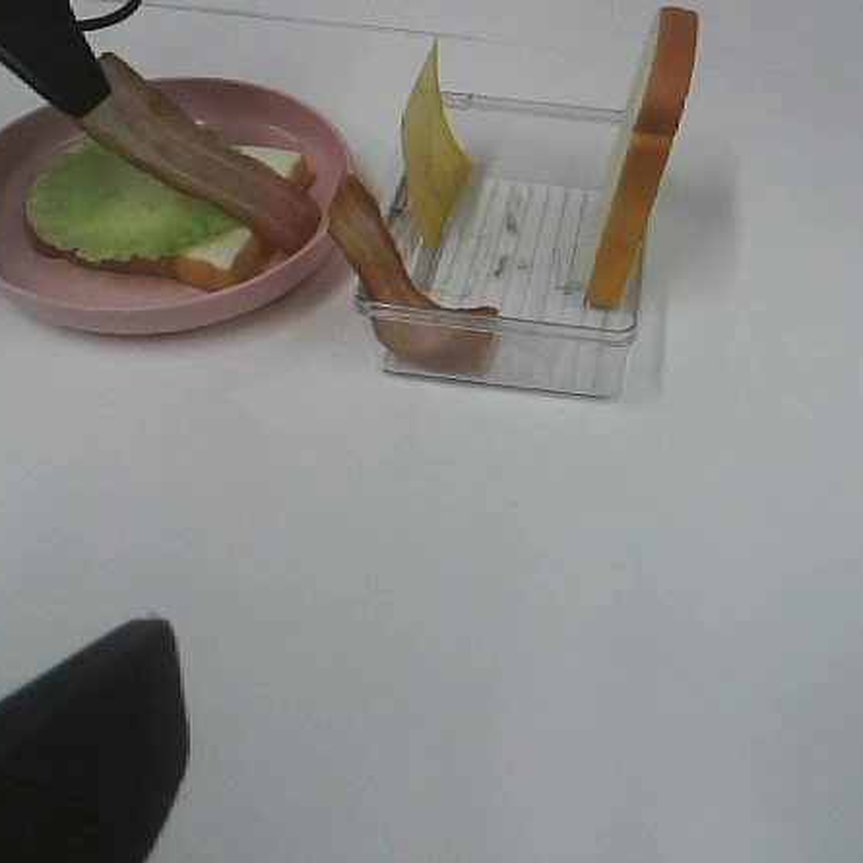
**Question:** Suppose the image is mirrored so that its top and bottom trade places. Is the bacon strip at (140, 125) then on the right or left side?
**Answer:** left

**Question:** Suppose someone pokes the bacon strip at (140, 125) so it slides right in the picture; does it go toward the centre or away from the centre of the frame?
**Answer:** toward the centre

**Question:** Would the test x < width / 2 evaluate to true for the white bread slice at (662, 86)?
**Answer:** no

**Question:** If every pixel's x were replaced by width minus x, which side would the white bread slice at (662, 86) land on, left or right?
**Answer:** left

